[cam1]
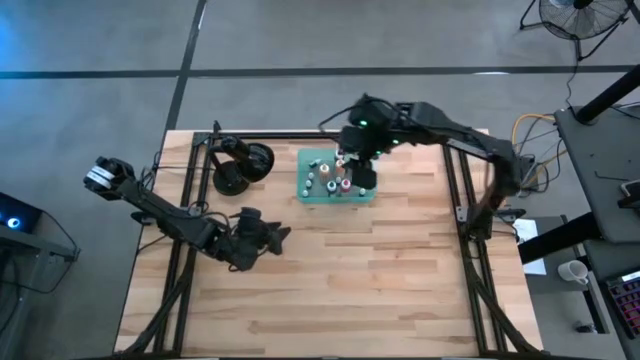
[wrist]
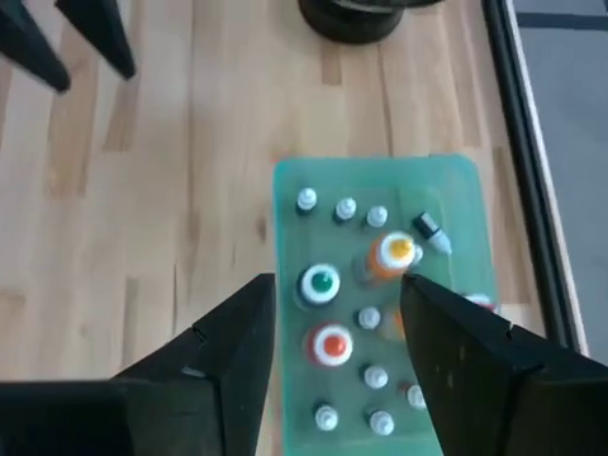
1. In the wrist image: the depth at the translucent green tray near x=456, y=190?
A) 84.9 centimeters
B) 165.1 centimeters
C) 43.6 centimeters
C
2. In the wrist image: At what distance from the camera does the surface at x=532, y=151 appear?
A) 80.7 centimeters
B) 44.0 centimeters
B
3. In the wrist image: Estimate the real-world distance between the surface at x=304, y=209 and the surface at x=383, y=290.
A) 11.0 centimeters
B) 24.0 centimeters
A
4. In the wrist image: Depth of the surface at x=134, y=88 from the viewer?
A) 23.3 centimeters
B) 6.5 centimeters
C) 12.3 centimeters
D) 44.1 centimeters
D
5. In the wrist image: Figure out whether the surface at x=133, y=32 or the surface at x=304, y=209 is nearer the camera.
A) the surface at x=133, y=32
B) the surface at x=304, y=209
B
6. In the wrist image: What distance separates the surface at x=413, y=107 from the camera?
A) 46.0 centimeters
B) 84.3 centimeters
A
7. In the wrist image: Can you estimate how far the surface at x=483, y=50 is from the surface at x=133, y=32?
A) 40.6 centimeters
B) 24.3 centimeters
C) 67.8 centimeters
A
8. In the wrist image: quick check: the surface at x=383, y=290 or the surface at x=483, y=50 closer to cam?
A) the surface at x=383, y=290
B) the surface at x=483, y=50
A
